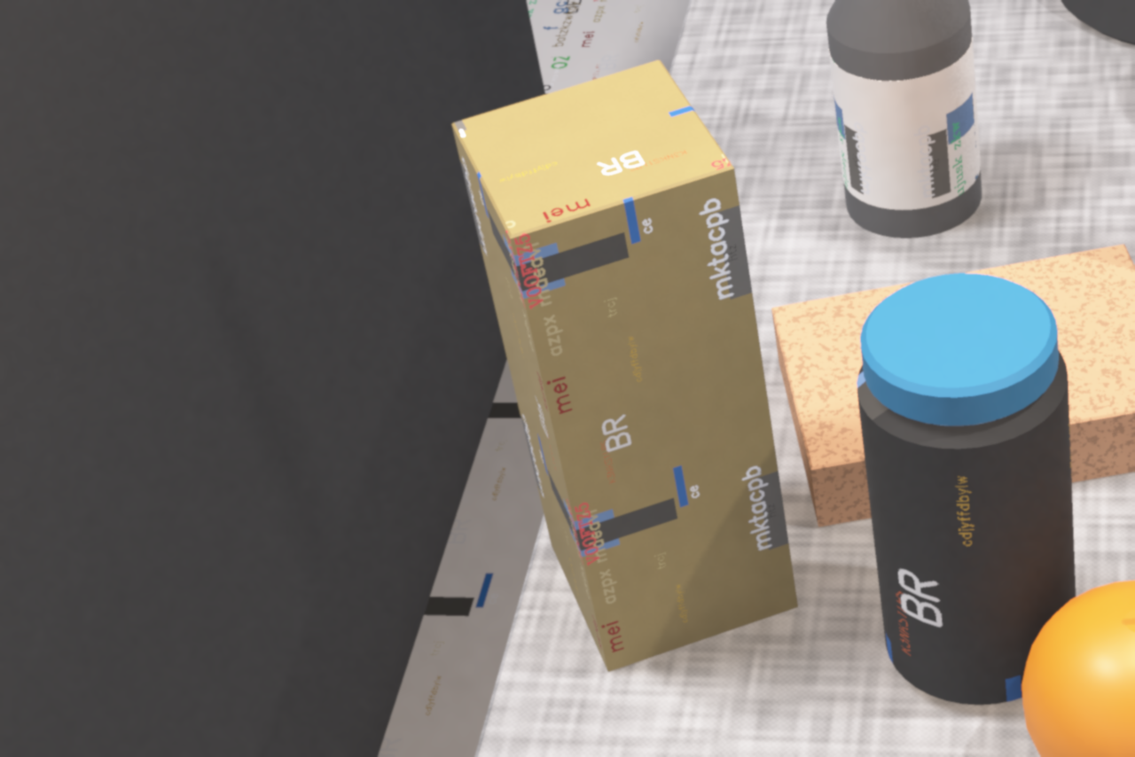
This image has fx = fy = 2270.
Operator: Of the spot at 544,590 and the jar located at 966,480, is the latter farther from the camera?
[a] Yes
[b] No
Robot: [b]
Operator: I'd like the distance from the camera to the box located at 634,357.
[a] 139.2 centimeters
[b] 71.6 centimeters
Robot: [b]
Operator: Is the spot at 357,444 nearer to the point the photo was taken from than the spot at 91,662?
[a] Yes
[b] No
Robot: [b]
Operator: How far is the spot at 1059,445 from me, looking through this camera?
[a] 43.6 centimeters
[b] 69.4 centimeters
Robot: [b]
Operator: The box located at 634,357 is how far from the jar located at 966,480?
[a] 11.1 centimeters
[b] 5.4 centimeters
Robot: [a]
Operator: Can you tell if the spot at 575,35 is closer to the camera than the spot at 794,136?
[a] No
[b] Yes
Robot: [a]
